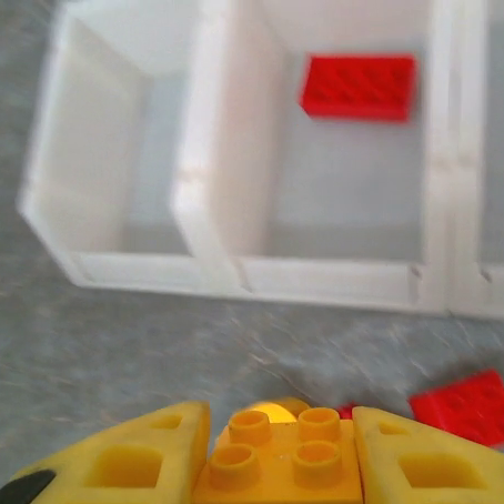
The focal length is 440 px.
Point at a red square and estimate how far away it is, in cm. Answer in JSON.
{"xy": [363, 88], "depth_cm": 24.6}
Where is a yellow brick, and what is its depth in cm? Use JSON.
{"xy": [279, 477], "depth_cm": 8.0}
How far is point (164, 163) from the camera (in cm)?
32.2
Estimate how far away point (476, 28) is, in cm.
17.3
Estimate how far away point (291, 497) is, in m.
0.07
